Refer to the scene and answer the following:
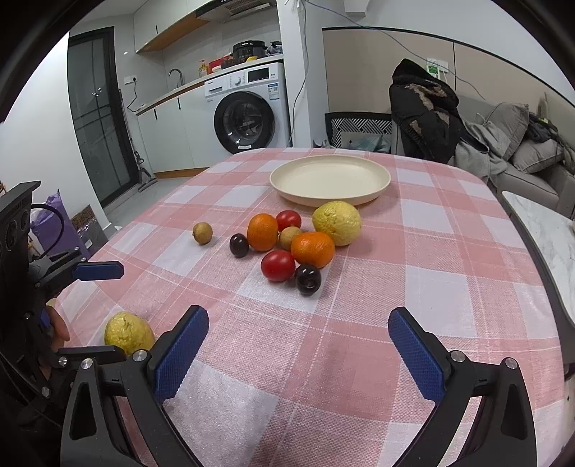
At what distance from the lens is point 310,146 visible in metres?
1.235

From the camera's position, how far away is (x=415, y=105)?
0.688 metres

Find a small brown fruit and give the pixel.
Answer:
(289, 236)

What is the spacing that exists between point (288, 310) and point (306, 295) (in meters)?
0.021

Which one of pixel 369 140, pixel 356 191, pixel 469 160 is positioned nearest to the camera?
pixel 356 191

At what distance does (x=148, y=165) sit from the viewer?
1.772 metres

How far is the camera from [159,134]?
1.511 meters

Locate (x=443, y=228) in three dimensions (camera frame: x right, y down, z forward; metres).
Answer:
(0.179, -0.023, 0.226)

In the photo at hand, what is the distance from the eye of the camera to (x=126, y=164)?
1576 mm

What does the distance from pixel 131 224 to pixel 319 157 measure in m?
0.383

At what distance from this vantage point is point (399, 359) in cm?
12.3

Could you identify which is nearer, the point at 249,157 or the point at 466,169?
the point at 249,157

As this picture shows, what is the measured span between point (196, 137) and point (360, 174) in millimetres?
1583

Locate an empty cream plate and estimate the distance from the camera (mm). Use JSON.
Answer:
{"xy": [330, 179], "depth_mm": 349}

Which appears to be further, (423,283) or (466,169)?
(466,169)

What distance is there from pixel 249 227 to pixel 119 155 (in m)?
2.283

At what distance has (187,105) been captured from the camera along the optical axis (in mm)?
1254

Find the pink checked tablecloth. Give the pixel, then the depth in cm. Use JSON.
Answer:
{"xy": [413, 287], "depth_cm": 16.9}

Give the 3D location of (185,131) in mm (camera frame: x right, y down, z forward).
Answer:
(-893, -932, 1418)

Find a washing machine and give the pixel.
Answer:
[249,107]

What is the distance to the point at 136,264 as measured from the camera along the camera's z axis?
22.8cm
